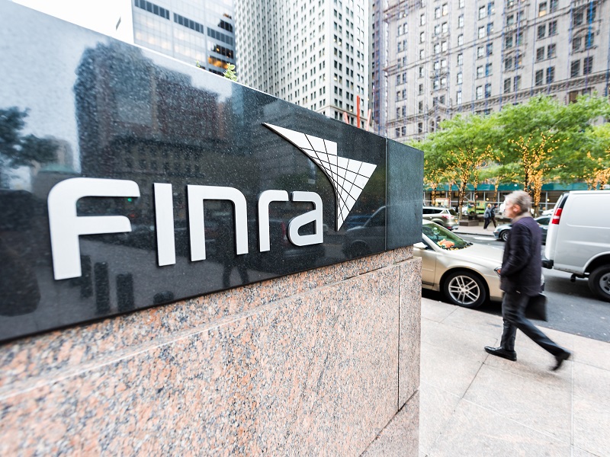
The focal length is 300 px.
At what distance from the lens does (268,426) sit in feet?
4.20

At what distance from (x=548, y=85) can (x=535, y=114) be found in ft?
107

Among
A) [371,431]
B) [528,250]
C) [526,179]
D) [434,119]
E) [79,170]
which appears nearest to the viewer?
[79,170]

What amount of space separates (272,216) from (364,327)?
3.30 feet

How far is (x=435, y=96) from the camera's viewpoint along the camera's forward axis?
5091cm

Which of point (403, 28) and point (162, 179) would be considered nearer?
point (162, 179)

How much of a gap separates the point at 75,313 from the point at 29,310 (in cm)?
9

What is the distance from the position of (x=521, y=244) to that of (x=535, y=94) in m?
50.7

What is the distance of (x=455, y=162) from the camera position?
80.6 feet

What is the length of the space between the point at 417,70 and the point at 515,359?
6134 cm

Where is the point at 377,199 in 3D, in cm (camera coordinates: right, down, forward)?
(45, -18, 186)

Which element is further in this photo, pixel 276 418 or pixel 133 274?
pixel 276 418

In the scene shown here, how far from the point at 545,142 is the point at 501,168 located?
324 centimetres

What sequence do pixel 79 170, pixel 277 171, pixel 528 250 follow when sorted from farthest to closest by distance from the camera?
pixel 528 250
pixel 277 171
pixel 79 170

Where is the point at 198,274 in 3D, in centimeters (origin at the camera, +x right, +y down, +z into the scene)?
(-36, 16, 100)

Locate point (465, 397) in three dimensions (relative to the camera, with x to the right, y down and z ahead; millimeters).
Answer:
(1681, 1769, 3094)

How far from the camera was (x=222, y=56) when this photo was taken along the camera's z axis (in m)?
66.4

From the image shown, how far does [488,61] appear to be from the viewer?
152ft

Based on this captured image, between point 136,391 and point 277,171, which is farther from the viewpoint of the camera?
point 277,171

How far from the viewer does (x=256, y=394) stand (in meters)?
1.22

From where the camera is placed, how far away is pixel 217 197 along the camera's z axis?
103 cm

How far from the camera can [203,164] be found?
99cm

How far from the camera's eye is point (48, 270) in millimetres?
706
